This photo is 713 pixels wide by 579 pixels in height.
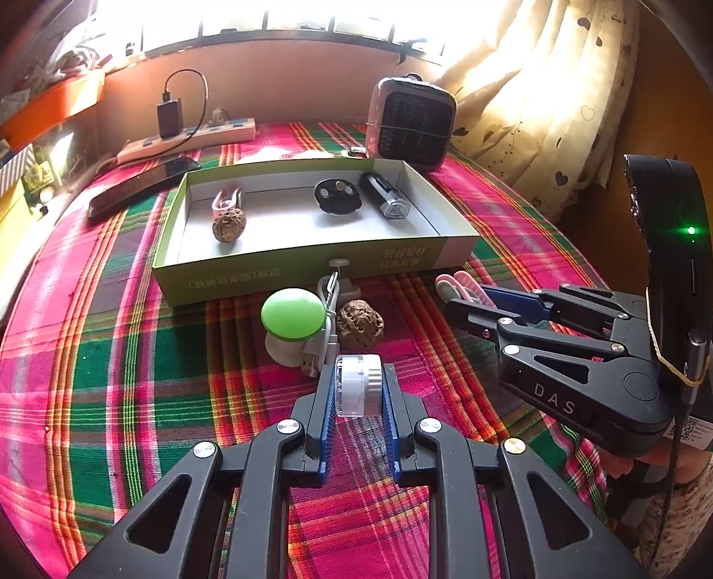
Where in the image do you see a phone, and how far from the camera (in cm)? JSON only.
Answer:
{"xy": [141, 185], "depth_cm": 24.3}

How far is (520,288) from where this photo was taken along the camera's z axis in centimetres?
23.3

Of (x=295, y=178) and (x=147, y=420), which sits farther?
(x=295, y=178)

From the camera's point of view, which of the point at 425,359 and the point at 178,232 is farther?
the point at 178,232

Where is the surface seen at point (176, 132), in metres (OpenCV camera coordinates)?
(-0.303, -0.269, 0.340)

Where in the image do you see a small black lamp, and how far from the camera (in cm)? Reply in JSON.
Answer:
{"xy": [386, 194], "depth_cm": 25.8}

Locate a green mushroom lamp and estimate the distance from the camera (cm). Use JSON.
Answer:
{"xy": [292, 317], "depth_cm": 13.5}

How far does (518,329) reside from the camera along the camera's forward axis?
117 mm

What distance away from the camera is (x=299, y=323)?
134 mm

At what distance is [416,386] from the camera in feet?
0.499

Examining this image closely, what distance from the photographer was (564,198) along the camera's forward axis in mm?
701

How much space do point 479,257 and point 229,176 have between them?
0.261 meters

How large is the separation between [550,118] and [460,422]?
31.84 inches

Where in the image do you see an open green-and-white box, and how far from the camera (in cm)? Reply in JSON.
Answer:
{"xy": [308, 265], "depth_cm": 17.2}

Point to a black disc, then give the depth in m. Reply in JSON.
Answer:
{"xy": [336, 196], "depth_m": 0.247}

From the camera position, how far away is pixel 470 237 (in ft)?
0.674

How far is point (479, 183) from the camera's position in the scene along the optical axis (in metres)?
0.408

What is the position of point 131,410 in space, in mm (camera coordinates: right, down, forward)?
(-129, 67, 107)

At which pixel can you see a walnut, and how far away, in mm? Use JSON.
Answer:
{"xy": [228, 224], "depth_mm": 191}

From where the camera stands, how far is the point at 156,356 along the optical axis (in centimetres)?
13.3

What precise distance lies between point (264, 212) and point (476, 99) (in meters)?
0.541

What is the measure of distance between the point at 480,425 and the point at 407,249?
0.127 m

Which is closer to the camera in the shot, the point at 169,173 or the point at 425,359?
the point at 425,359
